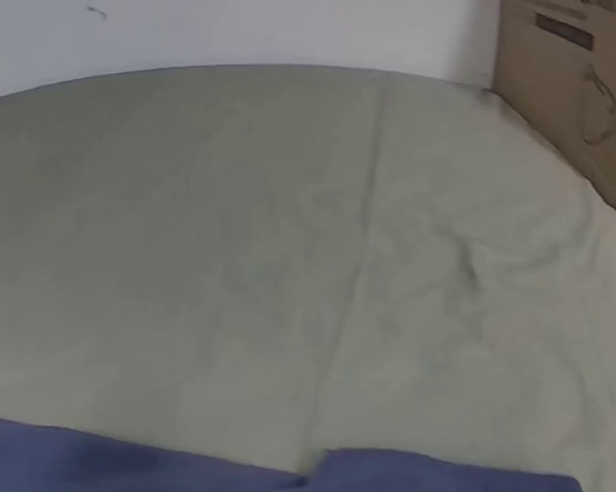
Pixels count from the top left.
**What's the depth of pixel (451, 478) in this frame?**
approx. 220 mm

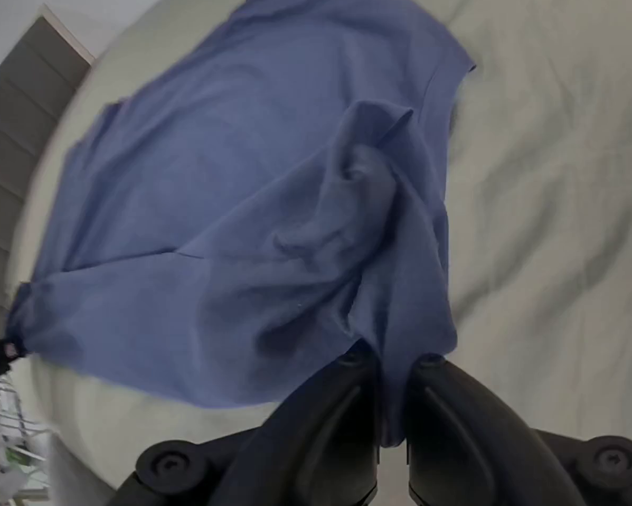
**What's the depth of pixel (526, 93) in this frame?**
approx. 139 mm

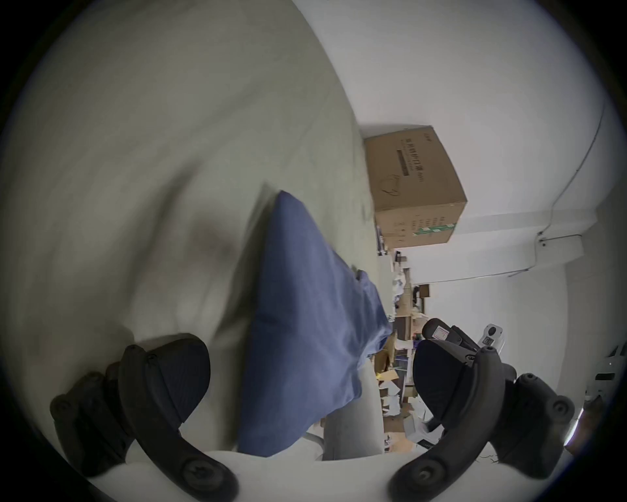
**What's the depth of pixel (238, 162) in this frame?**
approx. 103 mm

